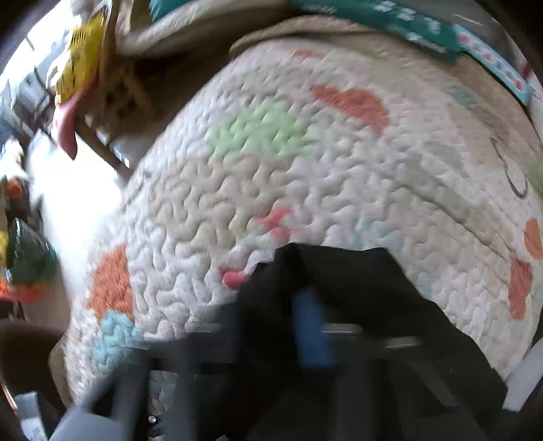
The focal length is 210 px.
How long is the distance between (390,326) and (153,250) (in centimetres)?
19.4

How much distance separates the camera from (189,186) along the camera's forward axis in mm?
175

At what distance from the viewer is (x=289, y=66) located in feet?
0.679

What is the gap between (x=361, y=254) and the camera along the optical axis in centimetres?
13.4

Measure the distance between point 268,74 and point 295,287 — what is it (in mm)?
248

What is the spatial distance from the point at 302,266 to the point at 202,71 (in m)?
1.108

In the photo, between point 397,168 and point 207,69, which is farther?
point 207,69

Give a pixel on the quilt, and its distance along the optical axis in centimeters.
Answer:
(306,170), 17.0 centimeters

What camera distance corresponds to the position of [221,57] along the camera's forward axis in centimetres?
80.0

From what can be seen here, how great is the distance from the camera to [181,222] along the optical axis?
0.166 m

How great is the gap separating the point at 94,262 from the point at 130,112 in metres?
0.806

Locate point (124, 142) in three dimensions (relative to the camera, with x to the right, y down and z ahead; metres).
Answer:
(-0.621, -0.393, 0.679)

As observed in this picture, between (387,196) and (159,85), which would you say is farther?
(159,85)

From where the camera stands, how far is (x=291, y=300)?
0.106m

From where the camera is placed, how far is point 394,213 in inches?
6.24

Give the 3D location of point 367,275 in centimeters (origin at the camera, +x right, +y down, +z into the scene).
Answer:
(6.4, 2.7, 12.2)

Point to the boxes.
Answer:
(391,19)

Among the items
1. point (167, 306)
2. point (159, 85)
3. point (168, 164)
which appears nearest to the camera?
point (167, 306)

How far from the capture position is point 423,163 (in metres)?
0.153
